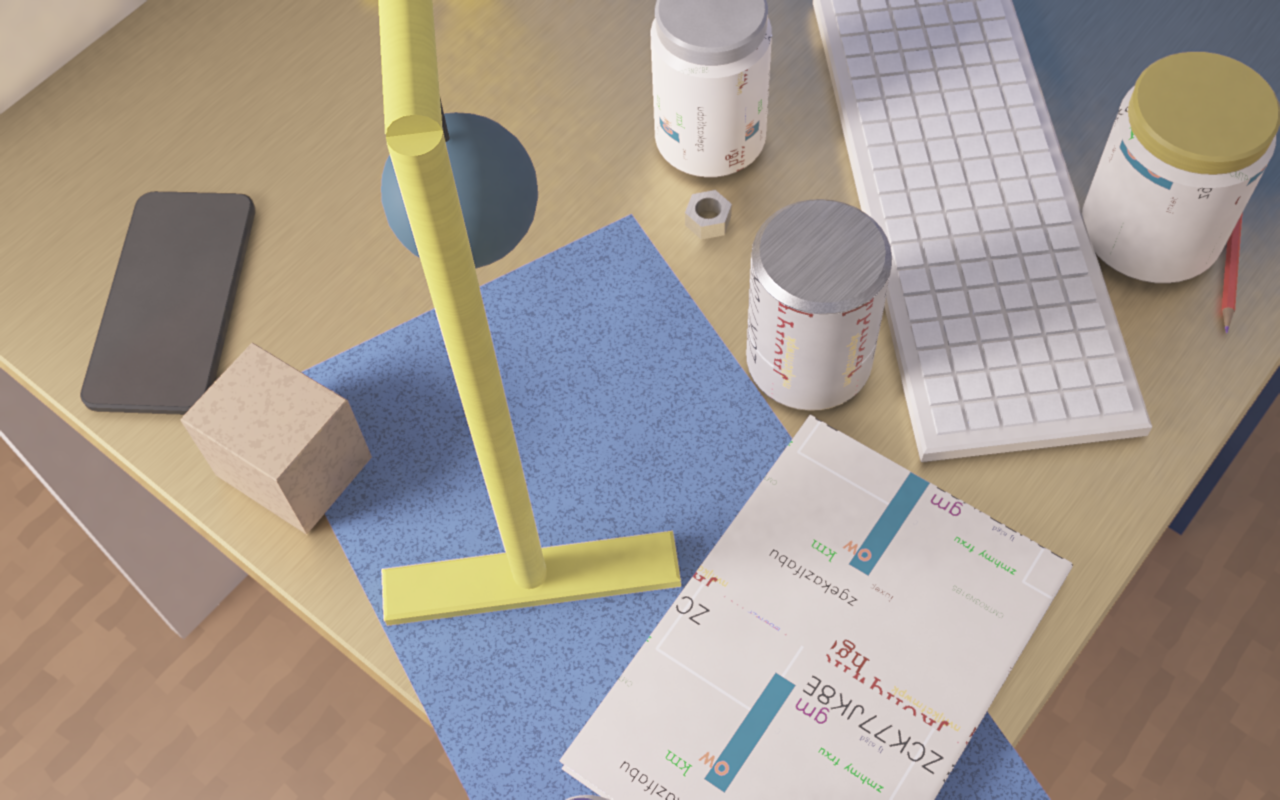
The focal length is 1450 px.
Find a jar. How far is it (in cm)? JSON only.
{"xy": [1180, 165], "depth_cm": 78.5}
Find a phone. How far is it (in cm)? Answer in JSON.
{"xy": [169, 303], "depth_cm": 88.5}
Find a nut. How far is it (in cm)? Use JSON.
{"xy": [708, 204], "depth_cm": 90.9}
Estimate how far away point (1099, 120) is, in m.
0.939
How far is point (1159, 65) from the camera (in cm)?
80.8
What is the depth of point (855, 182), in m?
0.919
